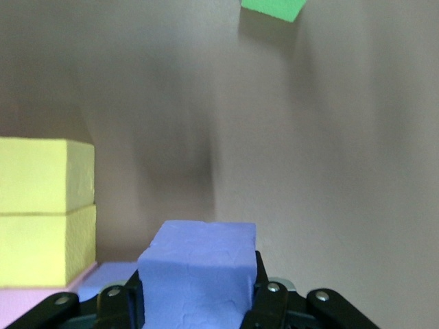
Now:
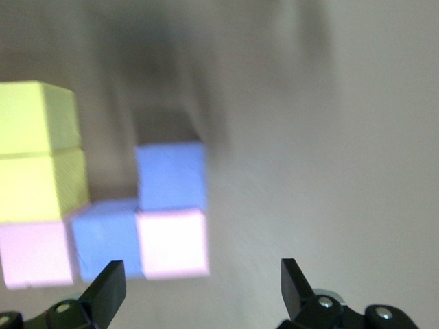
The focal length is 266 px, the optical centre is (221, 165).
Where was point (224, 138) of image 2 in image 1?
[243, 202]
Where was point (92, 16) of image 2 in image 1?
[122, 75]
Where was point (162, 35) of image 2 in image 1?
[189, 97]
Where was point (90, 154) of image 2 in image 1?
[102, 210]
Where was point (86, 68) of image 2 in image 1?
[109, 123]
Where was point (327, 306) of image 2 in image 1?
on the gripper
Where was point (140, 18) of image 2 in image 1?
[169, 79]
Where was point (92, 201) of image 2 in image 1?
[98, 262]
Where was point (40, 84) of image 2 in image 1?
[65, 142]
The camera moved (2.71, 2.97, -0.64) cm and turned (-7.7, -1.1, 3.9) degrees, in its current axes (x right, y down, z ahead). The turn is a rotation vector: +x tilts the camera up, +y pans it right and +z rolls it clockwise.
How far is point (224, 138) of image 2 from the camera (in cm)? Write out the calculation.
In image 1: (243, 202)
Lens distortion: small
Corrected for the turn = (243, 202) rotated by (7.7, 1.1, -3.9) degrees = (249, 164)
Disparity in y = 164 − 138 = 26 px
Pixels from centre = 164 − 165 = -1 px
Depth = (focal length × move down − pixels from centre × move ahead) ÷ disparity = (266 × 2.97 − (-1) × (-0.64)) ÷ 26 = (790.02 − 0.64) ÷ 26 = 789.38 ÷ 26 = 30.4 cm
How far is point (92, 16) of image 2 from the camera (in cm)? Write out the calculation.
In image 1: (122, 75)
Lens distortion: small
Corrected for the turn = (122, 75) rotated by (7.7, 1.1, -3.9) degrees = (115, 41)
Disparity in y = 41 − 16 = 25 px
Pixels from centre = 41 − 165 = -124 px
Depth = (focal length × move down − pixels from centre × move ahead) ÷ disparity = (266 × 2.97 − (-124) × (-0.64)) ÷ 25 = (790.02 − 79.36) ÷ 25 = 710.66 ÷ 25 = 28.4 cm
